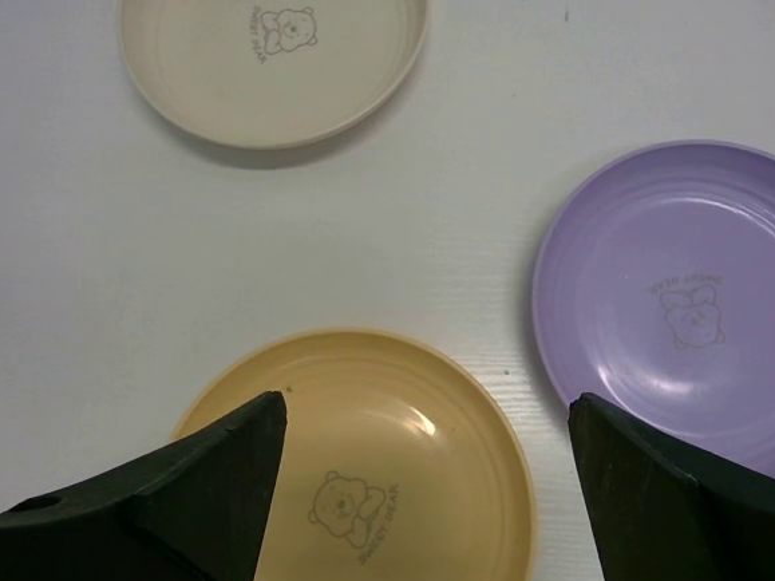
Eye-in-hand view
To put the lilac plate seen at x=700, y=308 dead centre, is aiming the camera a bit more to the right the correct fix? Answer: Yes
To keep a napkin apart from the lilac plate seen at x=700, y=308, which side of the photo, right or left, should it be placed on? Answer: Left
